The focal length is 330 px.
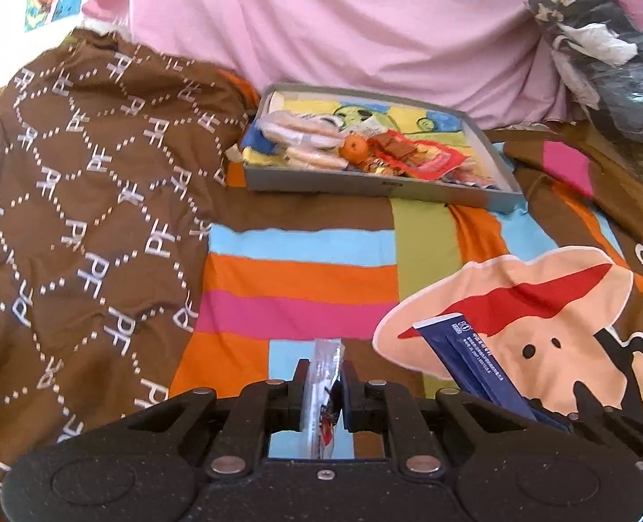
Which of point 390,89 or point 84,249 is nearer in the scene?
point 84,249

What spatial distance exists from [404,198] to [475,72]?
1.172ft

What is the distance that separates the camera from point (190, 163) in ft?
1.100

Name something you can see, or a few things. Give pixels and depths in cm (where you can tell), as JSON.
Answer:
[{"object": "small orange fruit", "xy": [353, 150], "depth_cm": 38.2}, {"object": "clear plastic snack wrapper", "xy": [325, 378]}, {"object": "shallow grey tray", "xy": [367, 190], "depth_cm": 37.3}, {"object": "rumpled brown quilt", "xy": [78, 214], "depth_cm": 26.0}, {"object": "pink sheet", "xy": [367, 41], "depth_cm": 47.1}]

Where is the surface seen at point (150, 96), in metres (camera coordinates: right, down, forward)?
(-0.212, -0.210, 0.340)

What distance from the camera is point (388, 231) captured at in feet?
1.154

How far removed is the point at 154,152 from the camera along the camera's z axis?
32.0cm

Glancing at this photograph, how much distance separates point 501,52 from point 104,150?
2.197ft

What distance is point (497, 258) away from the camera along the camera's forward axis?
344mm

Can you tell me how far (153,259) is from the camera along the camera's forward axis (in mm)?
267

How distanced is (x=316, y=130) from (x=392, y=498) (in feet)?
1.231

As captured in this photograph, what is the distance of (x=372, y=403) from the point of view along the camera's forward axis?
9.7cm

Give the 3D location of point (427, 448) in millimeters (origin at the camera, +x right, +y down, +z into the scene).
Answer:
(23, 40, 61)

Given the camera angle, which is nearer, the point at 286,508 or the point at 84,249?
the point at 286,508

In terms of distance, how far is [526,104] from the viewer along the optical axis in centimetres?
52.1

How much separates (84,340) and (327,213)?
0.270 m

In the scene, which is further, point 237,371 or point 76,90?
point 76,90

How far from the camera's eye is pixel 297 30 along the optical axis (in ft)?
1.478
